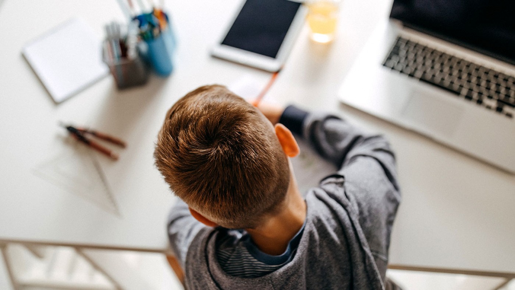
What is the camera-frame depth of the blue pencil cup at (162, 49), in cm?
94.8
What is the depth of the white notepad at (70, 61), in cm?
103.9
